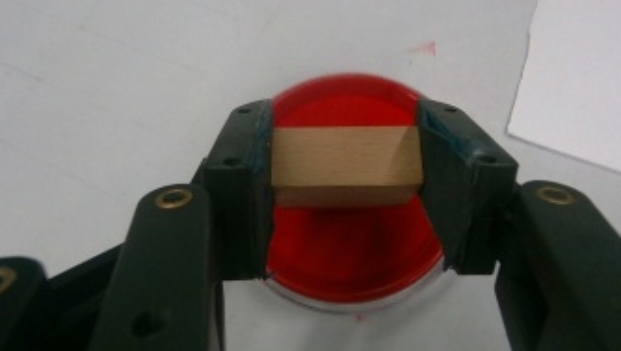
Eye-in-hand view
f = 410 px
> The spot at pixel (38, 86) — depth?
17.7 centimetres
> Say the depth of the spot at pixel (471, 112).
14.4 centimetres
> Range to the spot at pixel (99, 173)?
15.8 centimetres
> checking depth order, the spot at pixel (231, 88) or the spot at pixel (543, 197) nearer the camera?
the spot at pixel (543, 197)
